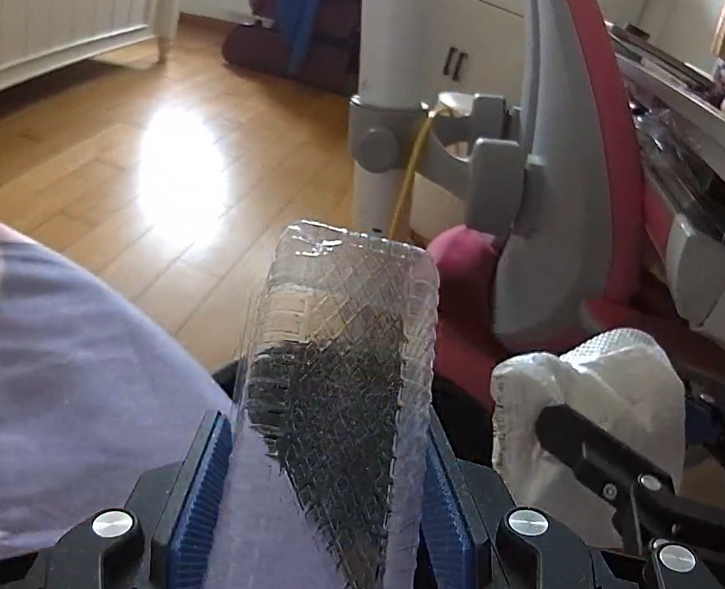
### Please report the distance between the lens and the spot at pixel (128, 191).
about 130.1 centimeters

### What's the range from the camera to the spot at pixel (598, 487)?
about 14.3 centimeters

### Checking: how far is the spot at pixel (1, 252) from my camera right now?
about 23.5 centimeters

